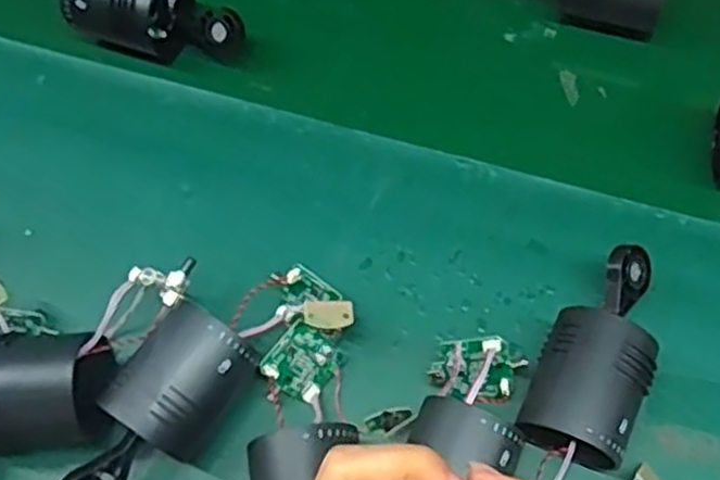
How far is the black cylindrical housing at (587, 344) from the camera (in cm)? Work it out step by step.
Edge pixels: (639, 246), (558, 449)
Actual span ~ 11.4 cm
Span in pixels = sqrt((639 - 558)**2 + (449 - 246)**2) = 219 px
Focal length ~ 790 px
Depth = focal length * actual span / span in pixels = 790 * 11.4 / 219 = 41.1 cm
